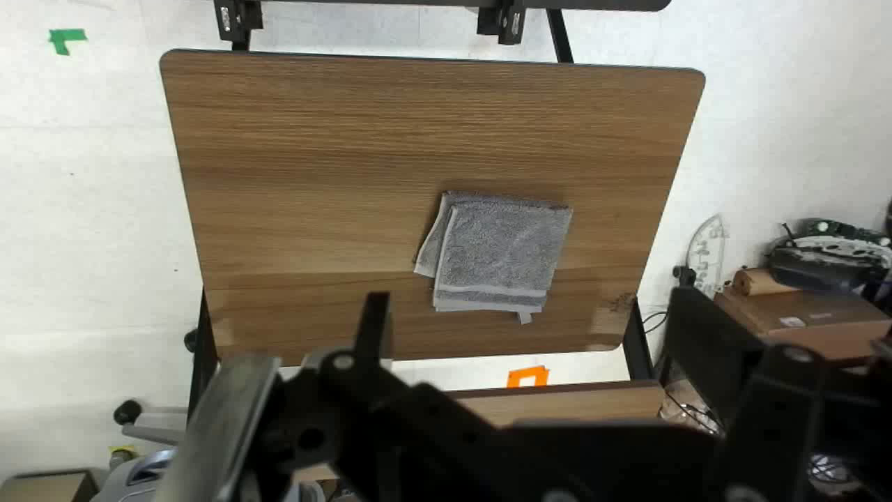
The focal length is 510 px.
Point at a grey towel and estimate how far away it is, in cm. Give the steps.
Location: (502, 247)
Edge pixels: (421, 246), (557, 265)
Apparent span = sqrt((557 - 421)**2 + (265 - 246)**2) = 137 px
True span ~ 20.1 cm
Distance from the camera = focal length * true span / apparent span = 510 * 20.1 / 137 = 74.8 cm
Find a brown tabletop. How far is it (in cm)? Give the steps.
Location: (300, 175)
Edge pixels: (188, 205), (659, 222)
Apparent span = sqrt((659 - 188)**2 + (222 - 205)**2) = 471 px
True span ~ 63.6 cm
Distance from the camera = focal length * true span / apparent span = 510 * 63.6 / 471 = 68.9 cm
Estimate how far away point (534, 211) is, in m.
0.695
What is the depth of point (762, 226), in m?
1.607
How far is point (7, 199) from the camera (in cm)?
121.0
